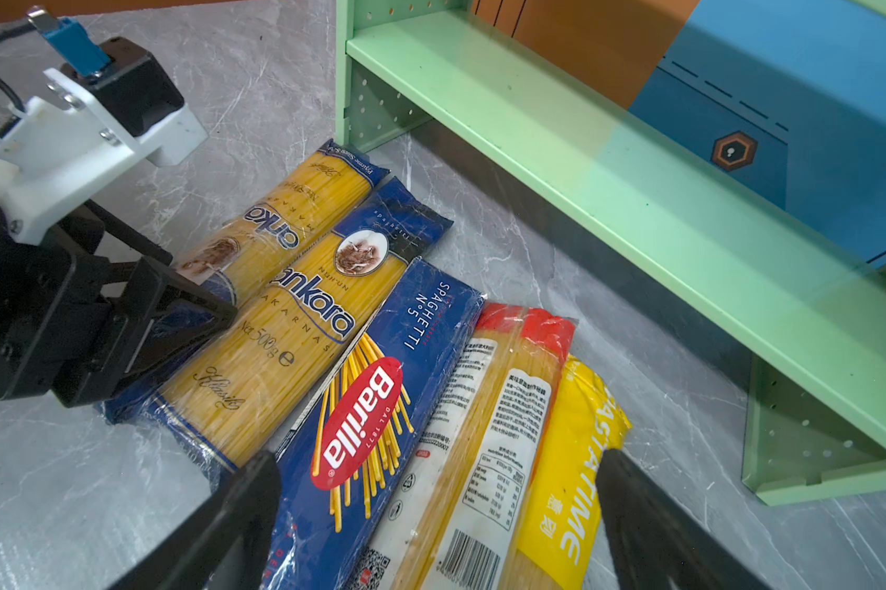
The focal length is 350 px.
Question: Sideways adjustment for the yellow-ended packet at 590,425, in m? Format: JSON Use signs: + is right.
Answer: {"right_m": 0.114}

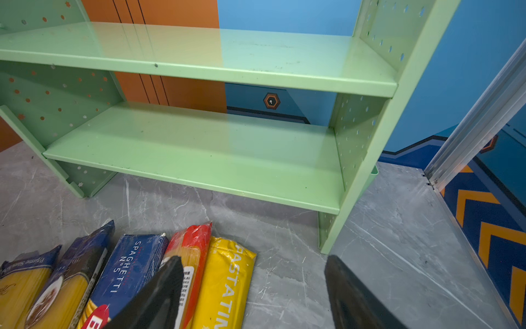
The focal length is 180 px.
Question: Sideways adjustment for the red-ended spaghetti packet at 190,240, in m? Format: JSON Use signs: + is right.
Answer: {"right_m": -0.100}

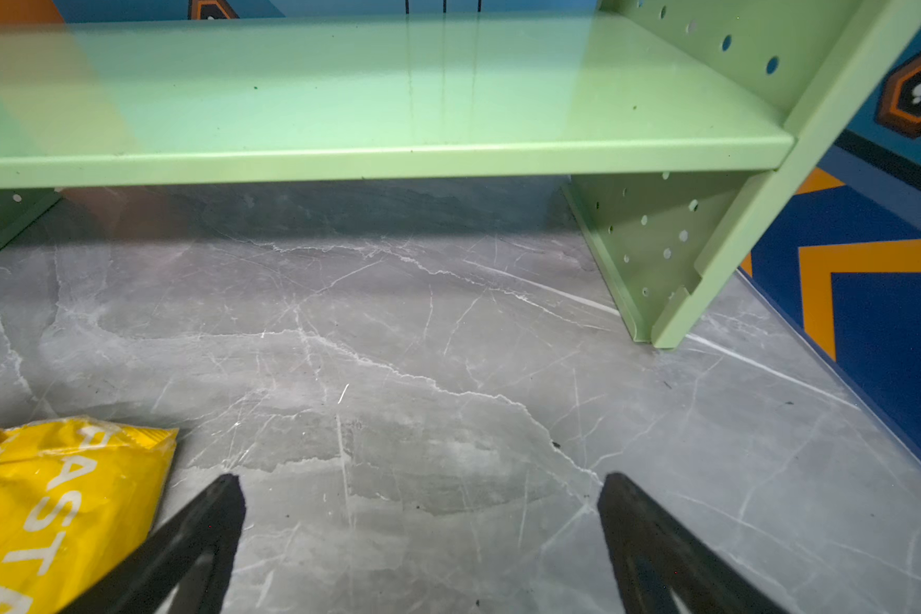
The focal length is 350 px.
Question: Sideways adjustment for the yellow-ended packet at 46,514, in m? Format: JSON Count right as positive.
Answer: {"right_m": -0.148}

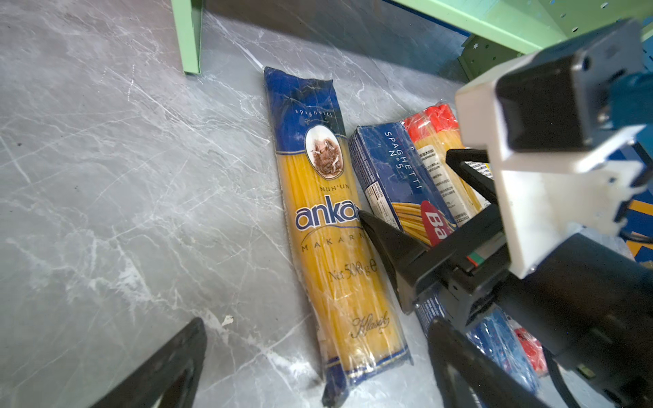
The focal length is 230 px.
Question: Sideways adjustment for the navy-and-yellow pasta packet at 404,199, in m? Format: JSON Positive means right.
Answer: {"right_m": 0.085}

